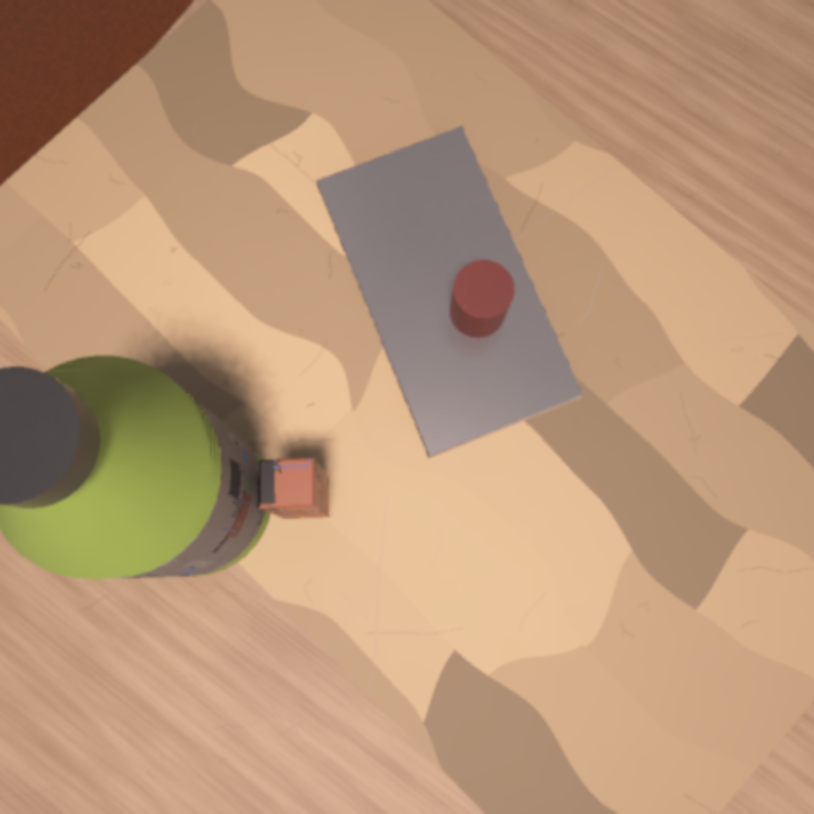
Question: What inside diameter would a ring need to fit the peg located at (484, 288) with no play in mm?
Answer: About 24 mm.

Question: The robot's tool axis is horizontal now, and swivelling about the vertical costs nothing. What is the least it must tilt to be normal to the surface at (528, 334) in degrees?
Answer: About 90 deg.

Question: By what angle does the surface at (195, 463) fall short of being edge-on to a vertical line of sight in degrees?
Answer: About 27 deg.

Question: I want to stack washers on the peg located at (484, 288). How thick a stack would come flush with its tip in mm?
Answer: About 28 mm.

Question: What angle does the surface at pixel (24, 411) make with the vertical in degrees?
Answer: About 90 deg.

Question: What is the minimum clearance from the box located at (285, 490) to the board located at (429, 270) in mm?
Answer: About 41 mm.

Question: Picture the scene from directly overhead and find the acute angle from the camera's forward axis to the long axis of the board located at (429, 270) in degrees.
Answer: About 25 deg.

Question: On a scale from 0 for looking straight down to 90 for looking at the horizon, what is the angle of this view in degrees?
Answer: About 11 deg.

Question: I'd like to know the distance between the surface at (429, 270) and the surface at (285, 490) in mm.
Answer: About 124 mm.

